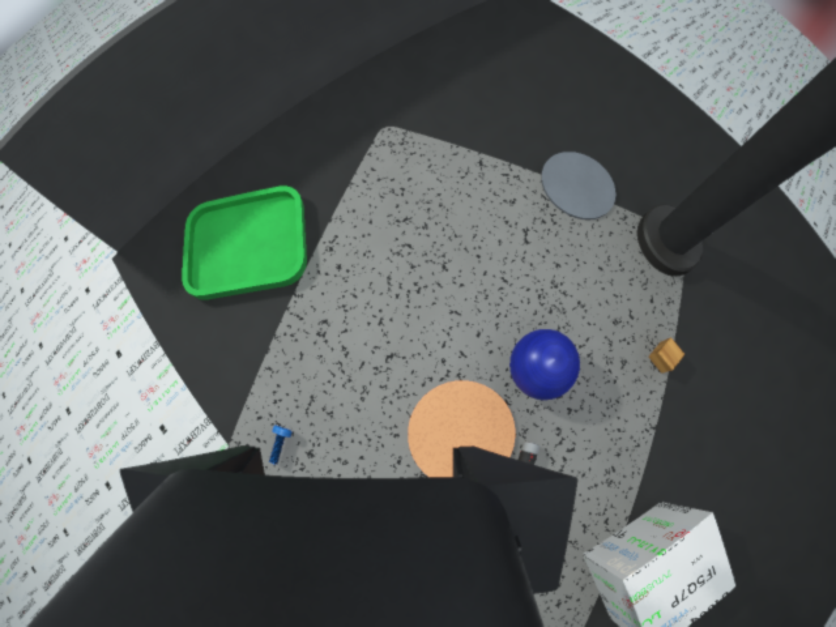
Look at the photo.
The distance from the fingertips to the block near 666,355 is 37.9 cm.
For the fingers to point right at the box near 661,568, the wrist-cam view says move down.
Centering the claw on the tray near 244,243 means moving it 16.9 cm left and 8.4 cm up.
